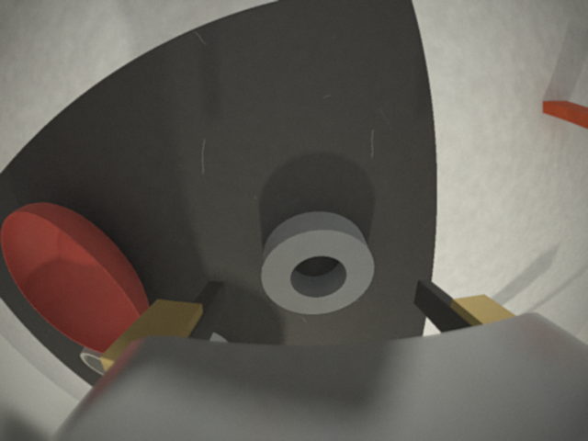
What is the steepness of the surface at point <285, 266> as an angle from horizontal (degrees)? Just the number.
0
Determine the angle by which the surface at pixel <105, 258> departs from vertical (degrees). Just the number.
4
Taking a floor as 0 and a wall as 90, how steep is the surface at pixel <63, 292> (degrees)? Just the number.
37
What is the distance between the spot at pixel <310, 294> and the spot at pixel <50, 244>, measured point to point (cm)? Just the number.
20.4
